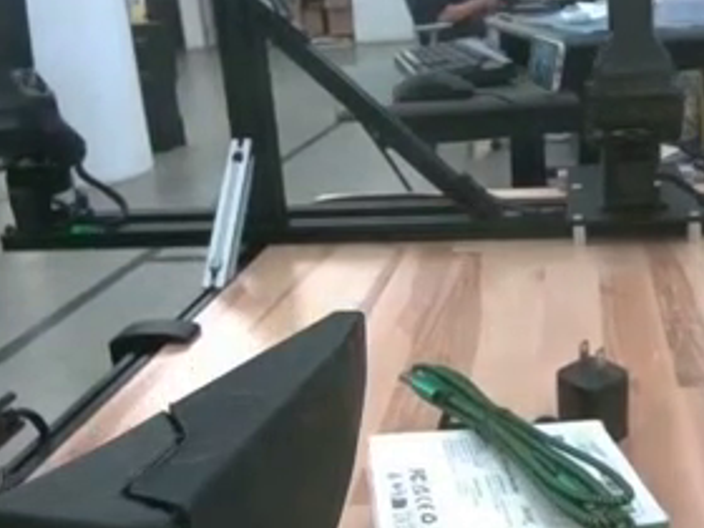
<question>How much further from the lens than the spot at (28, 451) is the spot at (403, 240), in inches?</question>
<answer>12.4</answer>
<question>Out of the spot at (672, 378) and the spot at (28, 132), which is closer in?</question>
<answer>spot at (672, 378)</answer>
<question>Tell me how far it is between the spot at (26, 353) and the spot at (28, 451). (Unit: inches)</question>
<answer>95.3</answer>
<question>Given the spot at (184, 358) and the spot at (192, 489), return the one closer to the camera.</question>
<answer>spot at (192, 489)</answer>
<question>Tell me the distance from the viewpoint to the spot at (26, 353). (Unit: inches)</question>
<answer>109.2</answer>
